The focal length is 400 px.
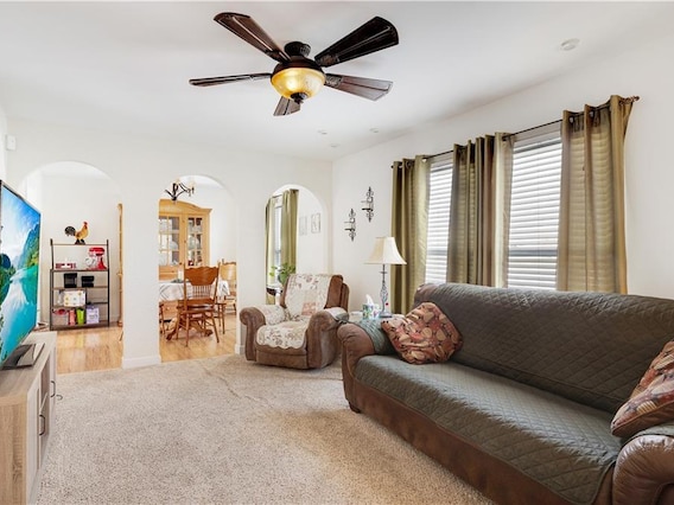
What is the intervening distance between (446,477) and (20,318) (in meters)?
2.42

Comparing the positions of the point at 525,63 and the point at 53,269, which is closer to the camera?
the point at 525,63

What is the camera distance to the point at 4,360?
5.74 feet

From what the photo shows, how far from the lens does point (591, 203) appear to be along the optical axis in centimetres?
268

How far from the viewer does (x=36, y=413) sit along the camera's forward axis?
1875 millimetres

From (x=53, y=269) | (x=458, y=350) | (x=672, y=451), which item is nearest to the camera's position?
(x=672, y=451)

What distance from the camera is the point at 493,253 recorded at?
329 centimetres

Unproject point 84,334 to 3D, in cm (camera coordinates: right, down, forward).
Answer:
(-373, 122, 584)

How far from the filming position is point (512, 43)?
2.48m

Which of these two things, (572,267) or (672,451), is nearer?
(672,451)

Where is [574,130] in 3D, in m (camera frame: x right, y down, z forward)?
(1.62, -0.83, 2.82)

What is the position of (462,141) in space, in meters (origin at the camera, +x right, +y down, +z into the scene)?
(1.13, -1.01, 3.73)

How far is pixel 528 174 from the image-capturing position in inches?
126

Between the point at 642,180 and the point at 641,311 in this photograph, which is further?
the point at 642,180

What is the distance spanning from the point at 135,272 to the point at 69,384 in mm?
1206

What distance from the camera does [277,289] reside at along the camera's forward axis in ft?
21.1

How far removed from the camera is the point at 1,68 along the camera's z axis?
2.67m

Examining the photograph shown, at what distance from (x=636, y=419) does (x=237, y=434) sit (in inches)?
85.5

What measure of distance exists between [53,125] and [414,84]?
11.3ft

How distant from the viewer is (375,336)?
3010mm

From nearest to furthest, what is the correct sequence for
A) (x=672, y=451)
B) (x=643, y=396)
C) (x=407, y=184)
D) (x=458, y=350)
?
1. (x=672, y=451)
2. (x=643, y=396)
3. (x=458, y=350)
4. (x=407, y=184)

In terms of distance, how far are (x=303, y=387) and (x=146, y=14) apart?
9.74 feet

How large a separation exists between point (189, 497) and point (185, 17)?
97.6 inches
